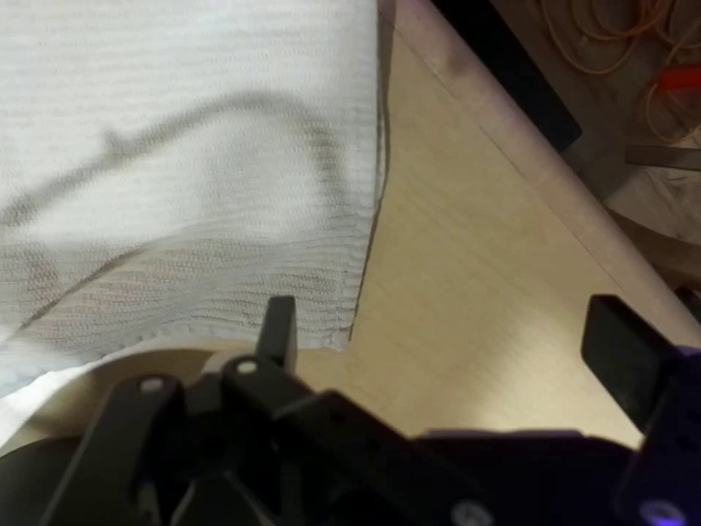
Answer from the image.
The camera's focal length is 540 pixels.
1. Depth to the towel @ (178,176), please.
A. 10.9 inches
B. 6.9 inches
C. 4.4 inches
A.
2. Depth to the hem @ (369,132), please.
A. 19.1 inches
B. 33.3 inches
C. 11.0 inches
C.
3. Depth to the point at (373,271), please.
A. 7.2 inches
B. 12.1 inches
B.
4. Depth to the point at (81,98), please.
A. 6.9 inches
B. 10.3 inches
B.
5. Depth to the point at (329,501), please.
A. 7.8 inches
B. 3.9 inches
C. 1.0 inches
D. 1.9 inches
B.
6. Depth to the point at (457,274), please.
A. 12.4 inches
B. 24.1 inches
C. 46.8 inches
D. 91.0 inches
A.
